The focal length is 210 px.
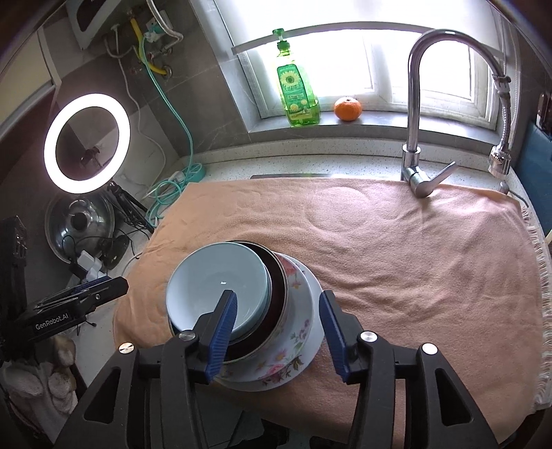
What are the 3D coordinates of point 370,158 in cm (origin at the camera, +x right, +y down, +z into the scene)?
(24.3, -21.2, 48.8)

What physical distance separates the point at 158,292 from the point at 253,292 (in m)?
0.289

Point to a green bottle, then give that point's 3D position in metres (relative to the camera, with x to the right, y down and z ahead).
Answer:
(296, 93), at (0.048, -0.360, 0.434)

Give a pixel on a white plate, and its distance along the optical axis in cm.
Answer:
(315,287), 25.8 cm

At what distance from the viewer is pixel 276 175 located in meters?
0.547

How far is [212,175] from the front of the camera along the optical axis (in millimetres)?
659

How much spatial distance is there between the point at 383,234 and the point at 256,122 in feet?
1.775

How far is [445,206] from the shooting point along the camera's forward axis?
293mm

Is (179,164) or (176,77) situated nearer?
(176,77)

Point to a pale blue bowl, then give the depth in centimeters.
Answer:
(217, 287), 21.3 centimeters

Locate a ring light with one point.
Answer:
[88, 143]

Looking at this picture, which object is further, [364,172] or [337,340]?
[364,172]

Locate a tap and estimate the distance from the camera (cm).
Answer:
(414, 103), 24.0 cm

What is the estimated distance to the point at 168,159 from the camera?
2.341ft

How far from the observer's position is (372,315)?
24.4cm

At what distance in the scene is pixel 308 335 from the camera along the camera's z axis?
21.2cm

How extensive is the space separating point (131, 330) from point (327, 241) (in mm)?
425

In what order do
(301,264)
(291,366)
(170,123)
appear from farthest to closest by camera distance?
(170,123) → (301,264) → (291,366)

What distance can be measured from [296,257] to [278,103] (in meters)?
0.533

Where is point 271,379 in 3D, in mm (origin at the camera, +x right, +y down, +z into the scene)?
(-7, 161, 208)

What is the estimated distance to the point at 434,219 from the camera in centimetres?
28.8

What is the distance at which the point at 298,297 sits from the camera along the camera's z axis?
0.806 ft

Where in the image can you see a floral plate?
(293, 341)
